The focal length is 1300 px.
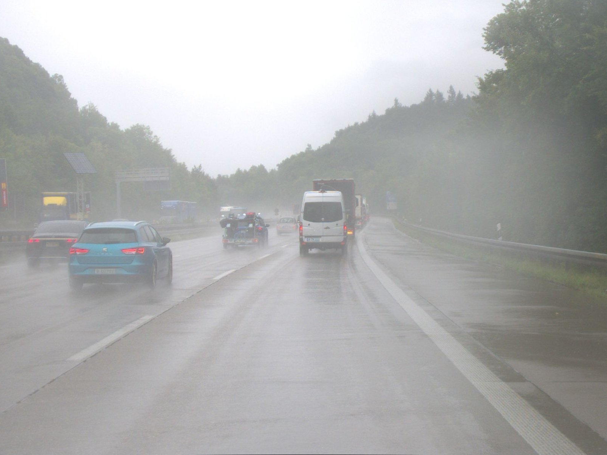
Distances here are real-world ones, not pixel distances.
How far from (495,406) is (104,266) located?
49.6 ft

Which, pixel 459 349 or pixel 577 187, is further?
pixel 577 187

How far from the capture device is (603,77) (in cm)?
2293

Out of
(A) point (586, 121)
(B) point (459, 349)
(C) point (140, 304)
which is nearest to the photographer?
(B) point (459, 349)

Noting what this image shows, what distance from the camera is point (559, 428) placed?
372 inches

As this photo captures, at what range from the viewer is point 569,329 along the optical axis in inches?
909

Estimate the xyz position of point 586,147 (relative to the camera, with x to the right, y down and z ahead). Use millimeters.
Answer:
(5040, -1420, 23157)

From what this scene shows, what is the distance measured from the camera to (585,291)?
23094 mm

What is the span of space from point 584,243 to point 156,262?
8.14 meters

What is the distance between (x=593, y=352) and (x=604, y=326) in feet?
1.66

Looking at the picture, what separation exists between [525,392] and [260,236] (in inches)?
2005

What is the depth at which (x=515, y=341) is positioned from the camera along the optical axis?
2331 cm

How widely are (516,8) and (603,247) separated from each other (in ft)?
95.1

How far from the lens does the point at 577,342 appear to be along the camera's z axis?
2310cm

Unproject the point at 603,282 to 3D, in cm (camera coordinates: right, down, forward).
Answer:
(532, 96, 2309)

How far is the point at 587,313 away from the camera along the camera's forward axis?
75.6ft

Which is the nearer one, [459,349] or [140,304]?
[459,349]

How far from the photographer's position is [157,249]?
2494cm

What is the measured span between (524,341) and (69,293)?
844 centimetres

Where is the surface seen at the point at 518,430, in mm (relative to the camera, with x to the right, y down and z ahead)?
(1524, 1430, 9206)

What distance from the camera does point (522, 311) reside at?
76.4 ft

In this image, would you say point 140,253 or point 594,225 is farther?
point 140,253

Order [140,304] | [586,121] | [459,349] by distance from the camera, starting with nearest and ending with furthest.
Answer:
1. [459,349]
2. [586,121]
3. [140,304]
